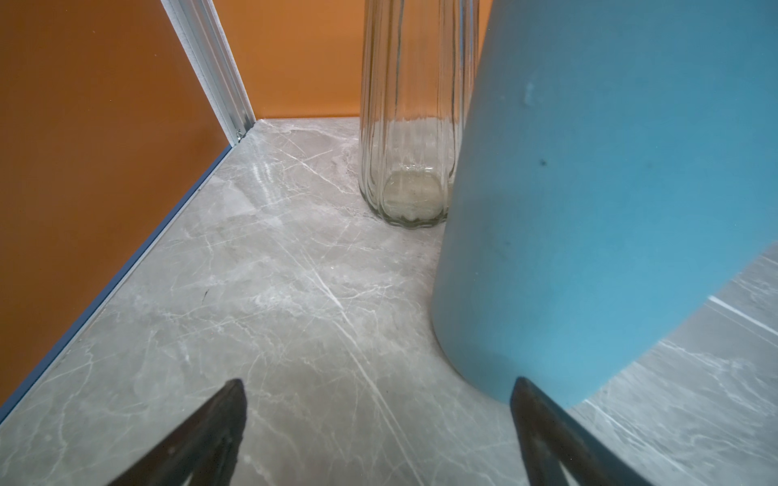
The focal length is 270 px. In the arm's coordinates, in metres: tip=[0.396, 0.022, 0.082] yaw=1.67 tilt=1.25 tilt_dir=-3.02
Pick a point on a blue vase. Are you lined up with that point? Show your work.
Blue vase: at (590, 211)
Where the gripper would land if lowered straight down: (384, 441)
Offset right in the picture: about 0.057 m
Offset up in the picture: about 0.020 m
Picture right, in the arm's axes = (cos(yaw), sin(yaw)) = (cos(1.67), sin(1.67)) = (-0.099, 0.995)
Picture up, in the arm's axes = (-sin(yaw), cos(yaw)) = (-0.995, -0.099)
Move = offset right * picture right + offset up * picture up = 0.057 * (-0.099, 0.995) + 0.020 * (-0.995, -0.099) = (-0.026, 0.055) m
New position = tip + move = (0.396, 0.022) + (-0.026, 0.055) = (0.370, 0.077) m
Length of the move = sqrt((-0.026)^2 + 0.055^2) = 0.061 m
Lined up (within 0.02 m)? 0.061 >= 0.02, so no
